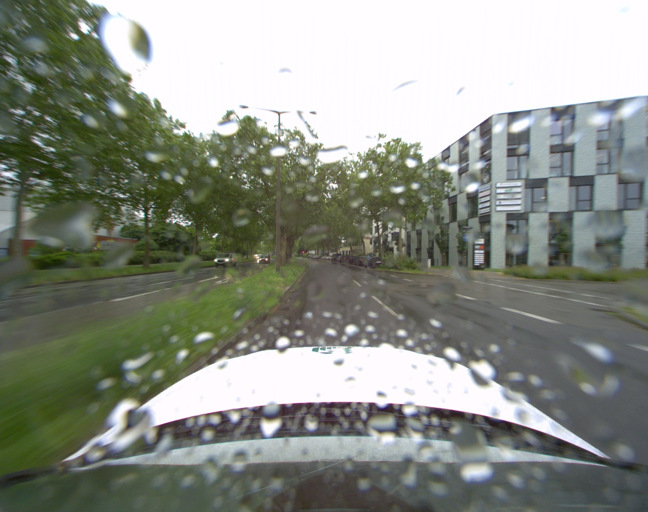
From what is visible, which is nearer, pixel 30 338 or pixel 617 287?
pixel 30 338

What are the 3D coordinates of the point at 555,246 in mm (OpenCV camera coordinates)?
(24761, -824, 26473)

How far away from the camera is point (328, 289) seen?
10954mm

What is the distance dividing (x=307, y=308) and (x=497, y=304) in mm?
5868

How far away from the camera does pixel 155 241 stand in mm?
44123

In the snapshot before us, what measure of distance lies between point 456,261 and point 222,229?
3950 centimetres

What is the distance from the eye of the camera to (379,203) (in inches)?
1141

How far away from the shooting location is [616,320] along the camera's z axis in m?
5.69

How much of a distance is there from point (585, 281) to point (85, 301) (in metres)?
25.3

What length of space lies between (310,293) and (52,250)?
32657 millimetres

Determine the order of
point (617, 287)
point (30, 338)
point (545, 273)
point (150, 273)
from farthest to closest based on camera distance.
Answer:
1. point (150, 273)
2. point (545, 273)
3. point (617, 287)
4. point (30, 338)

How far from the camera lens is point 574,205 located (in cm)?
2685

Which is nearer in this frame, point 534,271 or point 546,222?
point 534,271

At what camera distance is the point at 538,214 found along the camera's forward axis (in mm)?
26832

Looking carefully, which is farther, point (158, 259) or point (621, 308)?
point (158, 259)

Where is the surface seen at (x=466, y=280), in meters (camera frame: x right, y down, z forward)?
(8.21, 1.53, 14.44)

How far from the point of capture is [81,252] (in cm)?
3090

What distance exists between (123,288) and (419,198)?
75.8ft

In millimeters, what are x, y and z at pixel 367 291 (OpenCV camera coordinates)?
(1640, 1529, 10124)

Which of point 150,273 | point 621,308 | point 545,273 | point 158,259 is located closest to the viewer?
point 621,308

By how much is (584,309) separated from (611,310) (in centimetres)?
58

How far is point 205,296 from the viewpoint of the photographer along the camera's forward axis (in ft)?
21.1

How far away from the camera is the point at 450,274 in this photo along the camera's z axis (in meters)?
18.9
